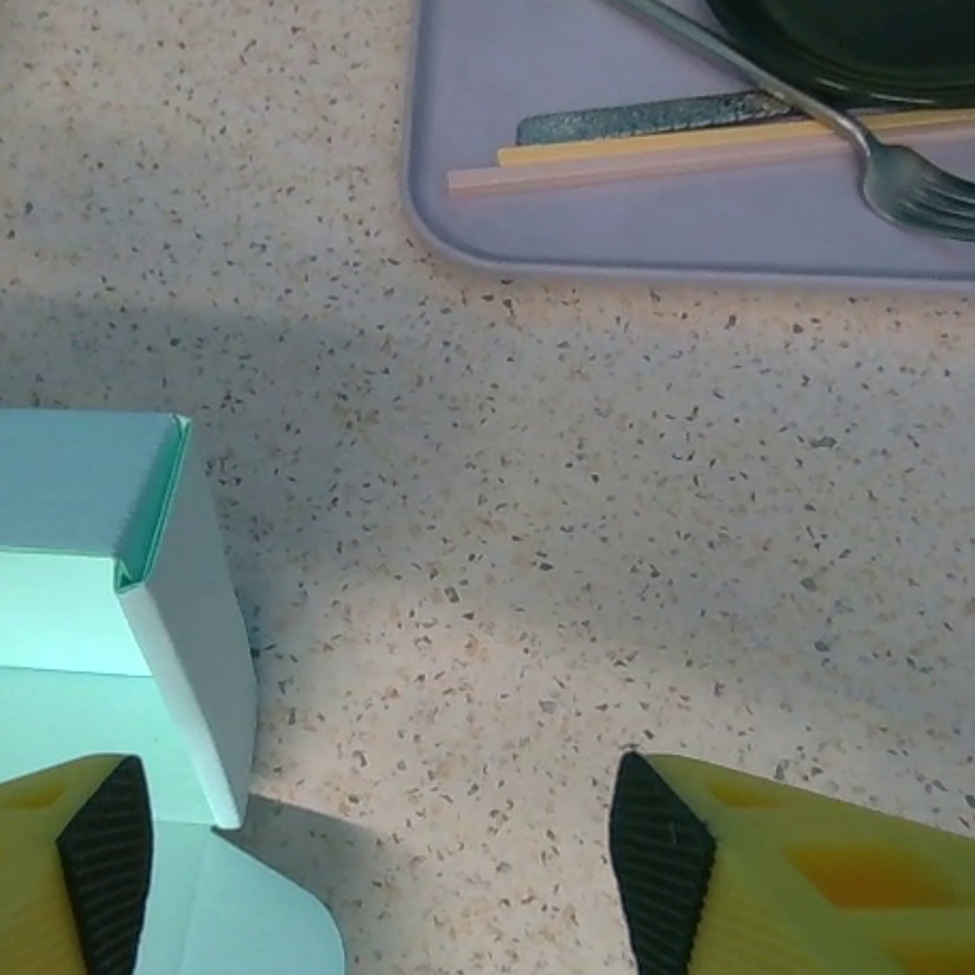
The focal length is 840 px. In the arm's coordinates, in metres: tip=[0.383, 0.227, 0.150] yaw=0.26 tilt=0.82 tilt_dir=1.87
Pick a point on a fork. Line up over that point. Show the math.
Fork: at (911, 193)
Where the gripper would land: (408, 801)
Gap right in the image ≈ 0.166 m
Gap up in the image ≈ 0.180 m
Image right, in the arm's axes = (cos(yaw), sin(yaw)) = (cos(0.26), sin(0.26)) = (0.966, 0.257)
Image up, in the arm's axes = (-sin(yaw), cos(yaw)) = (-0.257, 0.966)
Move = gap right × image right + gap up × image up = 0.166 × (0.966, 0.257) + 0.180 × (-0.257, 0.966) = (0.114, 0.217) m
Goal = tip + move = (0.383, 0.227) + (0.114, 0.217) = (0.497, 0.444) m
Length of the move = √(0.114² + 0.217²) = 0.245 m
Lined up before the move (within 0.02 m)? 0.245 ≥ 0.02, so no
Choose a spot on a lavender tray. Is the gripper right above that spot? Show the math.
Lavender tray: at (518, 43)
Where the gripper would land: (408, 801)
Gap right in the image ≈ 0.046 m
Gap up in the image ≈ 0.255 m
Image right, in the arm's axes = (cos(yaw), sin(yaw)) = (cos(0.26), sin(0.26)) = (0.966, 0.257)
Image up, in the arm's axes = (-sin(yaw), cos(yaw)) = (-0.257, 0.966)
Move = gap right × image right + gap up × image up = 0.046 × (0.966, 0.257) + 0.255 × (-0.257, 0.966) = (-0.021, 0.258) m
Goal = tip + move = (0.383, 0.227) + (-0.021, 0.258) = (0.362, 0.485) m
Length of the move = √((-0.021)² + 0.258²) = 0.259 m
Lined up (within 0.02 m)? 0.259 ≥ 0.02, so no
